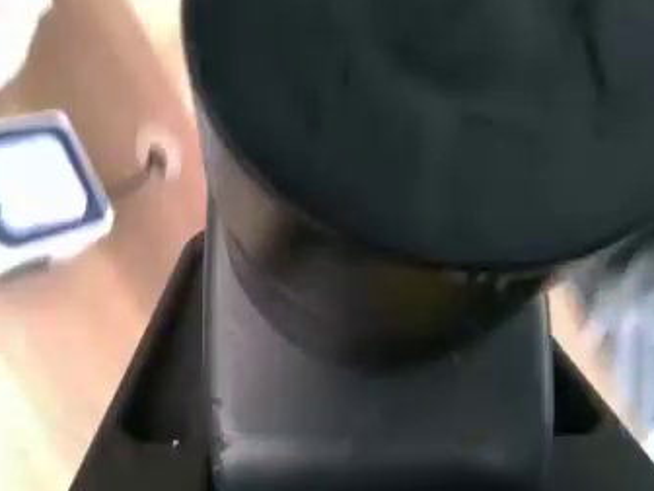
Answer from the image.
Which is further into the scene, point column 16, row 304 or point column 292, row 419? Answer in a sentence.
The farther one is point column 16, row 304.
How far into the scene is point column 61, row 176, counting from the camera? Use cm. Tell me briefly.
Maybe 41.2 centimetres.
Point column 16, row 304 is how far from point column 59, row 76? Use cm. Tell me briefly.
About 21.8 centimetres, straight-line.
In this picture, how far from the camera is point column 59, row 76? Use cm. Tell me briefly.
Roughly 54.6 centimetres.
depth of point column 67, row 36
Use cm. Answer in a sentence.
That's 56.7 centimetres.
Depth to point column 575, row 451, please. Use cm. Tell me briefly.
8.4 centimetres.
